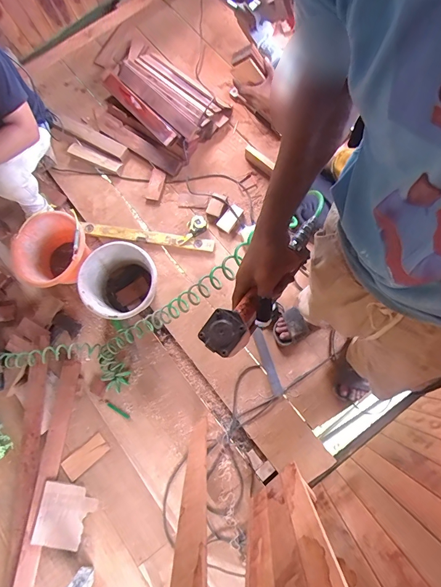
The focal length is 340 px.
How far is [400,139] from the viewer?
0.266m

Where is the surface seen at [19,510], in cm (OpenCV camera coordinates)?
(-68.1, 73.6, 116.4)

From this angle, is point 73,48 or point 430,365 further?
point 73,48

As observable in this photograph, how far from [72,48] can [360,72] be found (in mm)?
1561

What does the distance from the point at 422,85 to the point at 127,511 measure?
1.418 meters

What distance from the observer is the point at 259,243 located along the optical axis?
48.0 centimetres

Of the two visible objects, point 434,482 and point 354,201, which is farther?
point 434,482

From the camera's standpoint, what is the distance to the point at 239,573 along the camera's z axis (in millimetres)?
1165

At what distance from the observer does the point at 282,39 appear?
4.786ft

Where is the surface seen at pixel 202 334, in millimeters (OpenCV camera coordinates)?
(-26, 59, 491)

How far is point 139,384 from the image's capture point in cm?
131.0

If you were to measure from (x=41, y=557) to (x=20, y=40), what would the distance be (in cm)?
185.7

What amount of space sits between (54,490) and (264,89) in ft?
4.790

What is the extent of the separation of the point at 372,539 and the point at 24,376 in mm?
1201

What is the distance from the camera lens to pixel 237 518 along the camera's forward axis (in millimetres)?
1201

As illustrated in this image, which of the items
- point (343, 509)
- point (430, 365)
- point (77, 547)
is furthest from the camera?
point (77, 547)

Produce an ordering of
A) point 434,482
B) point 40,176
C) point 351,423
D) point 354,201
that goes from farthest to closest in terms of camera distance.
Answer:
point 351,423 → point 40,176 → point 434,482 → point 354,201

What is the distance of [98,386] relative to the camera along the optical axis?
1292 mm

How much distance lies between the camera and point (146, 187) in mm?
1456

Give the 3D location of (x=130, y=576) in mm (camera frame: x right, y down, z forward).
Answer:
(-307, 964, 1170)

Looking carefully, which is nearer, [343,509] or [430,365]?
[430,365]

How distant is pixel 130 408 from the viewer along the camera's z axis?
4.243 feet

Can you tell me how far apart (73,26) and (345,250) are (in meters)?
1.565
